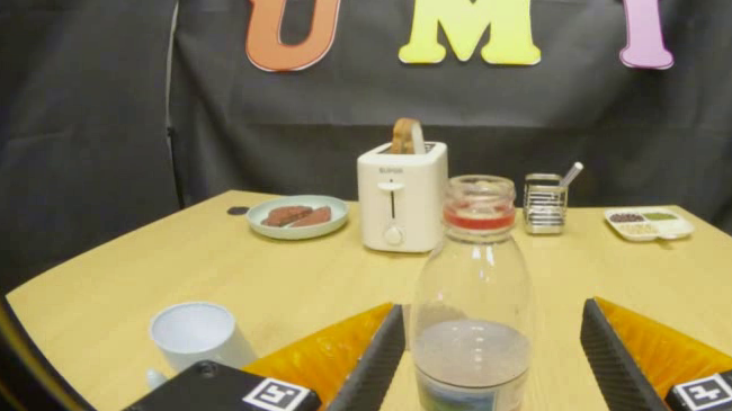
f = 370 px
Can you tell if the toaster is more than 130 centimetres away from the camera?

no

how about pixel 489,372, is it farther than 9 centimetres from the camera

yes

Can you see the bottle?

yes

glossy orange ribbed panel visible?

yes

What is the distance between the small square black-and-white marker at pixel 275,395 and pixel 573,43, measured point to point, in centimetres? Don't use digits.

eighty-nine centimetres

